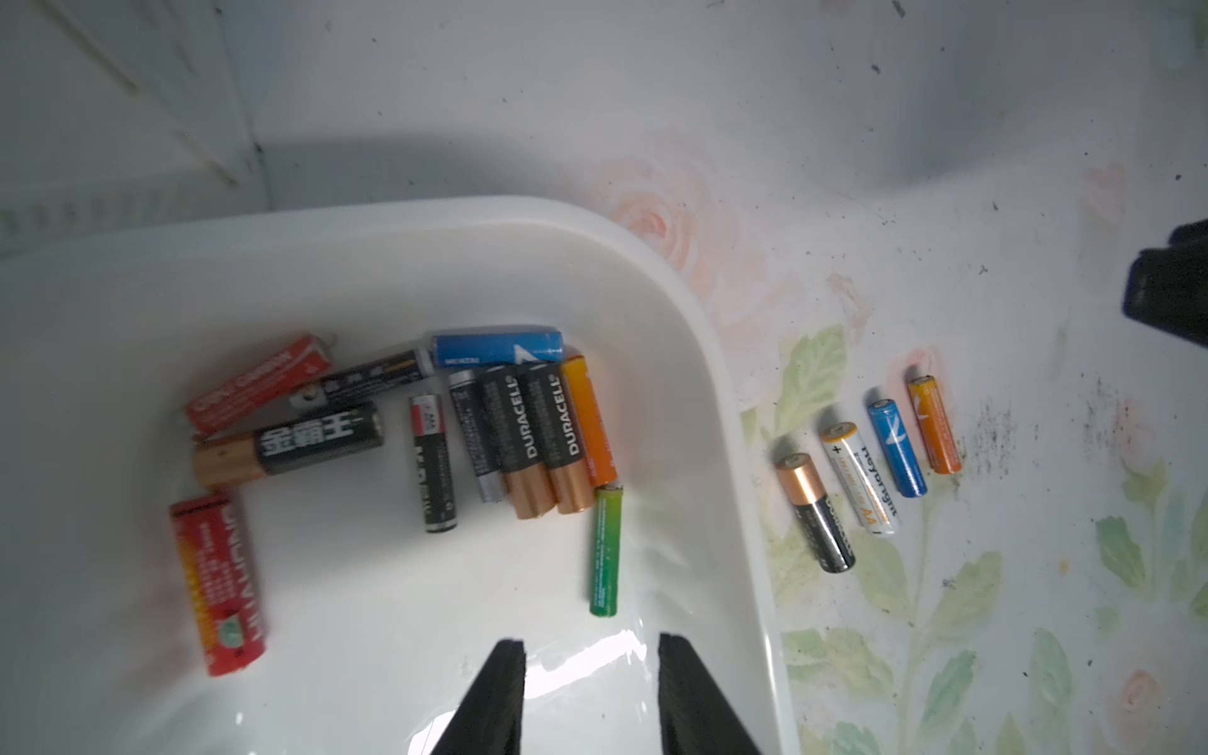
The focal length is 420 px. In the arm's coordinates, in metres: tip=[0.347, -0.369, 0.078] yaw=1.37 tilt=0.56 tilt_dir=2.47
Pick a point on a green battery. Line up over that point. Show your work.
Green battery: pixel (606, 559)
Going straight down, the gripper lands at: (548, 556)
Offset right in the image ≈ 0.019 m
Offset up in the image ≈ -0.001 m
Image right, in the arm's axes = (cos(yaw), sin(yaw)) = (cos(1.37), sin(1.37)) = (0.199, 0.980)
Image up, in the arm's axes = (-sin(yaw), cos(yaw)) = (-0.980, 0.199)
Move = offset right × image right + offset up × image up = 0.019 × (0.199, 0.980) + (-0.001) × (-0.980, 0.199) = (0.005, 0.018) m
Target = tip + move = (0.347, -0.369) + (0.005, 0.018) = (0.352, -0.351) m
Distance to move = √(0.005² + 0.018²) = 0.019 m
Lined up before moving (within 0.02 m)? 0.019 < 0.02, so yes
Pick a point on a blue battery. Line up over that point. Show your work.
Blue battery: pixel (883, 410)
Going straight down, the gripper lands at: (548, 556)
Offset right in the image ≈ 0.145 m
Offset up in the image ≈ 0.047 m
Image right, in the arm's axes = (cos(yaw), sin(yaw)) = (cos(1.37), sin(1.37)) = (0.199, 0.980)
Image up, in the arm's axes = (-sin(yaw), cos(yaw)) = (-0.980, 0.199)
Move = offset right × image right + offset up × image up = 0.145 × (0.199, 0.980) + 0.047 × (-0.980, 0.199) = (-0.017, 0.151) m
Target = tip + move = (0.347, -0.369) + (-0.017, 0.151) = (0.330, -0.218) m
Distance to move = √((-0.017)² + 0.151²) = 0.152 m
Lined up before moving (within 0.02 m)? 0.152 ≥ 0.02, so no
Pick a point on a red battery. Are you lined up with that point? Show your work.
Red battery: pixel (207, 523)
Going straight down, the gripper lands at: (548, 556)
Offset right in the image ≈ -0.098 m
Offset up in the image ≈ 0.019 m
Image right, in the arm's axes = (cos(yaw), sin(yaw)) = (cos(1.37), sin(1.37)) = (0.199, 0.980)
Image up, in the arm's axes = (-sin(yaw), cos(yaw)) = (-0.980, 0.199)
Move = offset right × image right + offset up × image up = -0.098 × (0.199, 0.980) + 0.019 × (-0.980, 0.199) = (-0.038, -0.092) m
Target = tip + move = (0.347, -0.369) + (-0.038, -0.092) = (0.309, -0.461) m
Distance to move = √((-0.038)² + (-0.092)²) = 0.100 m
Lined up (within 0.02 m)? 0.100 ≥ 0.02, so no
